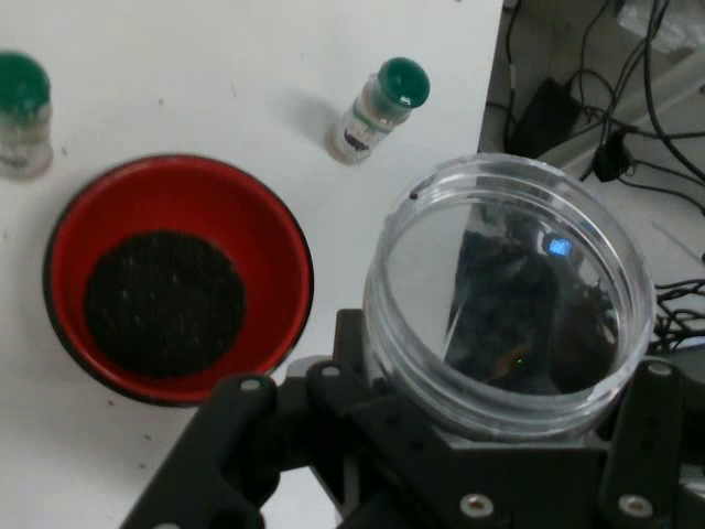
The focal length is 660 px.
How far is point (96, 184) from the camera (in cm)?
39.1
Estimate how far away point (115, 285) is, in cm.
41.5
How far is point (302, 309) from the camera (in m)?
0.42
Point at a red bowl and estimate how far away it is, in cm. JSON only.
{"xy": [175, 276], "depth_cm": 43.5}
